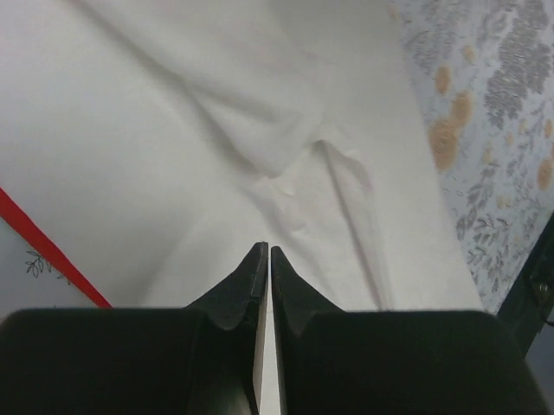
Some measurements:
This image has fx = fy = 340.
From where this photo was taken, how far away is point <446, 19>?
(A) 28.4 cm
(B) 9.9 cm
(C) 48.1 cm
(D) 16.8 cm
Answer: A
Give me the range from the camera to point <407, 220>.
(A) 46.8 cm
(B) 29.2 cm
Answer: B
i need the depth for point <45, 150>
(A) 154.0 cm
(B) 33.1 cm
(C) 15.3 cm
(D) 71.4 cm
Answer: C
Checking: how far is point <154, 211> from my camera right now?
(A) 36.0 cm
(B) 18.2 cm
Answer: B
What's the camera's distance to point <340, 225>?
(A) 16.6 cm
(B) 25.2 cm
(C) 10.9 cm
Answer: B
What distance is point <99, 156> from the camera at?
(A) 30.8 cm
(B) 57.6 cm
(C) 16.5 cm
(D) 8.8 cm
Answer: C
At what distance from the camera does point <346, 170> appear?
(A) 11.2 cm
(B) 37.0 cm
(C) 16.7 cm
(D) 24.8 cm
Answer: D
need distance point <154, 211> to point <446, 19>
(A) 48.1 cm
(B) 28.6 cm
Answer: B
